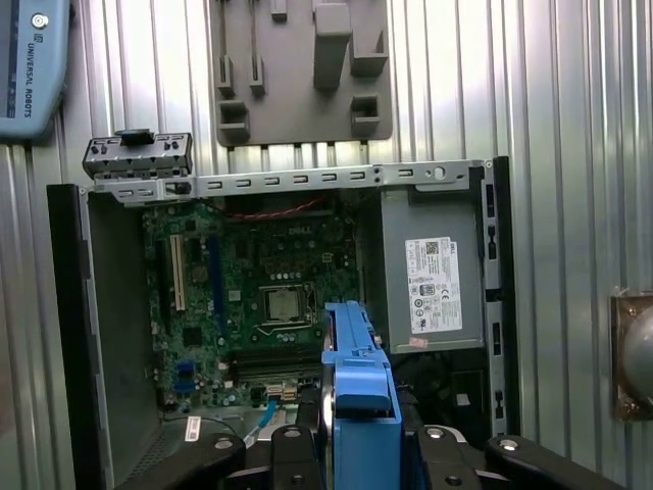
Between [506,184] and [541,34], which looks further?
[541,34]

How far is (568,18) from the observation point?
1.602 ft

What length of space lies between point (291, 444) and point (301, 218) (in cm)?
37.3

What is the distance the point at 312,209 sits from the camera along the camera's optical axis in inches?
12.83

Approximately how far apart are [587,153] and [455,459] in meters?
0.521

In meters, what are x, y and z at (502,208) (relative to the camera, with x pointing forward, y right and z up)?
(0.320, 0.140, 0.033)

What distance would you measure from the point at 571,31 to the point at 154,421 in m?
0.683

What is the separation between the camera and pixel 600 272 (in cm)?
49.9

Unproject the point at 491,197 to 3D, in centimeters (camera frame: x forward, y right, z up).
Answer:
(32.1, 13.2, 4.2)

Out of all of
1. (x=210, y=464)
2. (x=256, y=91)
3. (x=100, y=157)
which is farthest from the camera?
(x=256, y=91)

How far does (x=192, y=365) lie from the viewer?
466mm

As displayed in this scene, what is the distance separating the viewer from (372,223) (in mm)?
380

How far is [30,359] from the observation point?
0.480 meters

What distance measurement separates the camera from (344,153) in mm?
483

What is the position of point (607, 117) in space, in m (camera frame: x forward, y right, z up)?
(0.493, 0.348, 0.163)

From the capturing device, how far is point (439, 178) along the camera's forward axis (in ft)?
1.041

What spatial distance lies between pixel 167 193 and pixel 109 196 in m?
0.062

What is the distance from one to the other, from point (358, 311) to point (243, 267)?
0.257 meters

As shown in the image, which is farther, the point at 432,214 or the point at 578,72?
the point at 578,72

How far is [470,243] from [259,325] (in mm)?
256

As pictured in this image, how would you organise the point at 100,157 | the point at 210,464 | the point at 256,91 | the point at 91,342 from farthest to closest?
the point at 256,91, the point at 100,157, the point at 91,342, the point at 210,464

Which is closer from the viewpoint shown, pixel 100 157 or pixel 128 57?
pixel 100 157

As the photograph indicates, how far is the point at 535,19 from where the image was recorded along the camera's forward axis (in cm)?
48.7
